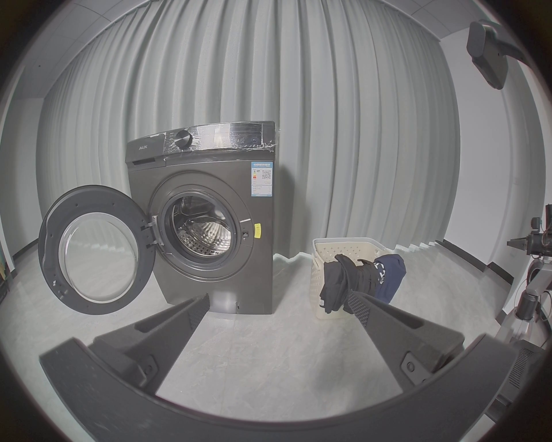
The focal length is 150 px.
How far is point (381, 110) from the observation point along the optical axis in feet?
2.733

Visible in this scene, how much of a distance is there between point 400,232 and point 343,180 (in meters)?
0.924

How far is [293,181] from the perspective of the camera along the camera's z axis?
0.986m

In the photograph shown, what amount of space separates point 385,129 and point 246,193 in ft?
4.025

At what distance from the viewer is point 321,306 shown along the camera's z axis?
57.7 cm

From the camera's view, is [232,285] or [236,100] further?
[236,100]

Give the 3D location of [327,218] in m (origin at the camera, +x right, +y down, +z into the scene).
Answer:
(0.401, -0.015, 1.108)

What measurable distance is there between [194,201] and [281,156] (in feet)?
2.083

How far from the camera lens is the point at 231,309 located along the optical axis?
0.660 meters

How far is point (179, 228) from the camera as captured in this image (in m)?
0.778

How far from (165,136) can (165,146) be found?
0.129 ft

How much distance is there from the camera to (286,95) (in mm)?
830

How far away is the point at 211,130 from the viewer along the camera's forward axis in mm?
410

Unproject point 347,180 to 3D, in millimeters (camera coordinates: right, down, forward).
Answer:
(526, -293, 1015)

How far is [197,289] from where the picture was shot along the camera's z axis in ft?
2.022

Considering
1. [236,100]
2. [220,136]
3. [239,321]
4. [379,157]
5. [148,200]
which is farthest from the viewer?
[379,157]

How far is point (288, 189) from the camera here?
1.025 m

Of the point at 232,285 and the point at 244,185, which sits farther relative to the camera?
the point at 232,285

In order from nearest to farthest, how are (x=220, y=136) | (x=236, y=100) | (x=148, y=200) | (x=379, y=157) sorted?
(x=220, y=136), (x=148, y=200), (x=236, y=100), (x=379, y=157)

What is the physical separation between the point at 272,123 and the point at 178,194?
0.405 metres

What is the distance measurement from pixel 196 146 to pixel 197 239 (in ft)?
1.786

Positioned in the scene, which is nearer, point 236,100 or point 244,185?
point 244,185

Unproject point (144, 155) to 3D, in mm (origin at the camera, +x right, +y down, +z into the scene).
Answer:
(-479, -238, 410)
